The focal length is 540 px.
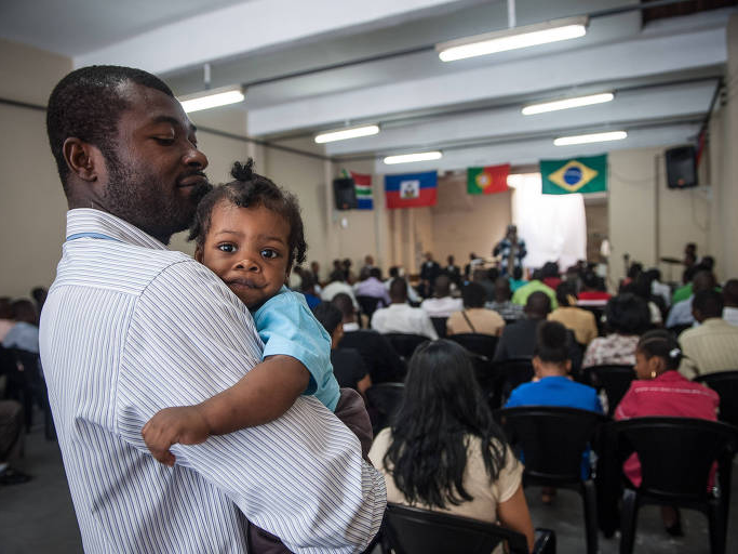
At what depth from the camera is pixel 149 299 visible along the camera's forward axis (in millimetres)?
705

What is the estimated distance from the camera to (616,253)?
13610 millimetres

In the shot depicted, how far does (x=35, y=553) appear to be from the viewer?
9.82ft

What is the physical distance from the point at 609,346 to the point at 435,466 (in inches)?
89.0

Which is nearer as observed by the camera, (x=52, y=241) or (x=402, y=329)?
(x=402, y=329)

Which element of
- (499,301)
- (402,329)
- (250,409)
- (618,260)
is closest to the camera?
(250,409)

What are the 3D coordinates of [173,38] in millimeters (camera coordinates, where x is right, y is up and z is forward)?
(-2268, 2763, 6248)

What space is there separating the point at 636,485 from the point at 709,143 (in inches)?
434

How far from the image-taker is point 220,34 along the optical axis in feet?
19.5

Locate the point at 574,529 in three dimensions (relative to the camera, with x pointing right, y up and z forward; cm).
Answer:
(114, -141, 304)

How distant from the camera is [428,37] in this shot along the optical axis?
22.3ft

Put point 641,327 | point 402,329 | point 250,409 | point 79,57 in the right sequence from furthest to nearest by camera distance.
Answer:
1. point 79,57
2. point 402,329
3. point 641,327
4. point 250,409

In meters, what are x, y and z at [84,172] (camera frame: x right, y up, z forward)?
(-0.47, 0.17, 0.88)

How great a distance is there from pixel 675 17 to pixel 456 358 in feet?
22.6

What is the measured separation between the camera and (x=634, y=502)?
2586mm

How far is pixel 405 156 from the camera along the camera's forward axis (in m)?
11.1

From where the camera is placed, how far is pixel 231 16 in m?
5.85

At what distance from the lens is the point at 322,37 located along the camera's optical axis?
554 centimetres

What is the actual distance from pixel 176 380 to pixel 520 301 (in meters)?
6.17

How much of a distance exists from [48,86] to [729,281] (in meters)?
8.13

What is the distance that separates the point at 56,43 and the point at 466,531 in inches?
298

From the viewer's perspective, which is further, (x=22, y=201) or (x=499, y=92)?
(x=499, y=92)

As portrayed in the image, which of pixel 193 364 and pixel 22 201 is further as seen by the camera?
pixel 22 201
